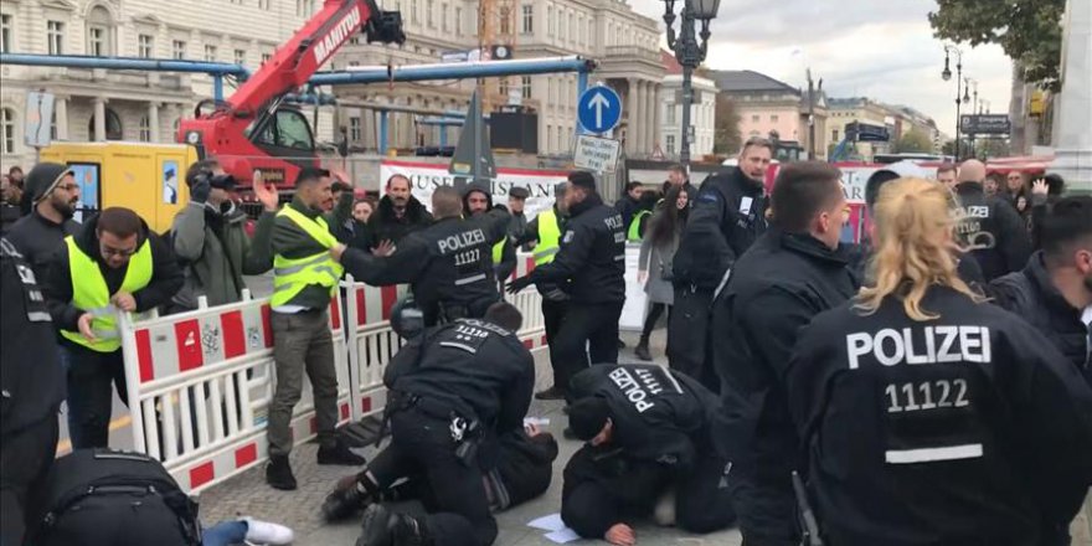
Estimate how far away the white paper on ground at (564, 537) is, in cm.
534.0
